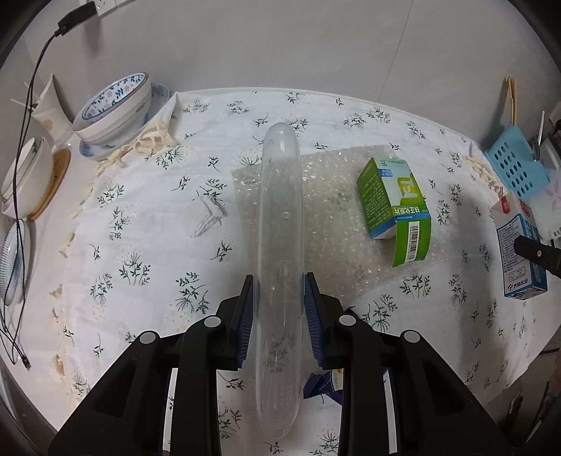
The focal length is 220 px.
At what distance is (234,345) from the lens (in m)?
0.07

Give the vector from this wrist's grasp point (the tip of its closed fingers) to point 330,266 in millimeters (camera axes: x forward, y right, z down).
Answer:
(80, 52, 1)

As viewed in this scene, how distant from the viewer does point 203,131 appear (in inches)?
11.07

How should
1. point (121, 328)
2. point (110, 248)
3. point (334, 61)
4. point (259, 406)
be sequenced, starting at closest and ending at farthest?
point (259, 406) → point (121, 328) → point (110, 248) → point (334, 61)

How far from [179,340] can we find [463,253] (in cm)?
33.3

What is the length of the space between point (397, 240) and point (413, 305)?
3.34 inches

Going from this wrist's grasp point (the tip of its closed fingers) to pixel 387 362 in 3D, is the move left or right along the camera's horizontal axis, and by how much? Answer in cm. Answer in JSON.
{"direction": "right", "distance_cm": 4.1}

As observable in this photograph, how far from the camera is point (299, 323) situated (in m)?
0.12

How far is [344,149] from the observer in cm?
26.0

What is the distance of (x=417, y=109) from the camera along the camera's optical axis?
1.035ft

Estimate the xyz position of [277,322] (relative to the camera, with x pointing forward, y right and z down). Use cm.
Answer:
(12.3, 0.0, 5.6)

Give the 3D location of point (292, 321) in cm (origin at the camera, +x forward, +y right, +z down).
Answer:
(12.4, 0.8, 5.5)

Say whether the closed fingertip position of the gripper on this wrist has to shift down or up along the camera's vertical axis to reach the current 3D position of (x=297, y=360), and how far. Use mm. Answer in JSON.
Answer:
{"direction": "down", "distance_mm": 47}

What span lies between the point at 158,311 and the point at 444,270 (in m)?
0.33

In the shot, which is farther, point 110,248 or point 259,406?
point 110,248

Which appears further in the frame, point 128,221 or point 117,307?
point 128,221

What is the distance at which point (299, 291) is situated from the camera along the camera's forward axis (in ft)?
0.42

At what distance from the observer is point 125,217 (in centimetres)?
22.4

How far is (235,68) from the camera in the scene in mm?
288

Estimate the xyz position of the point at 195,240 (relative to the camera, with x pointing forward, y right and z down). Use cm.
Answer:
(21.6, -8.8, 1.0)

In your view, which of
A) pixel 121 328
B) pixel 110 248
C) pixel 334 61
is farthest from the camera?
pixel 334 61

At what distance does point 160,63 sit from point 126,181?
0.768 ft

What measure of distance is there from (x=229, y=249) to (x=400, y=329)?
0.20 meters

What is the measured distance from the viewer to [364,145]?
0.28m

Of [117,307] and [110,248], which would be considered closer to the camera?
[117,307]

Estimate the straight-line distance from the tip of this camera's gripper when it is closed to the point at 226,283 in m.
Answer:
0.09

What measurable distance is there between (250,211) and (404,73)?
1.177 feet
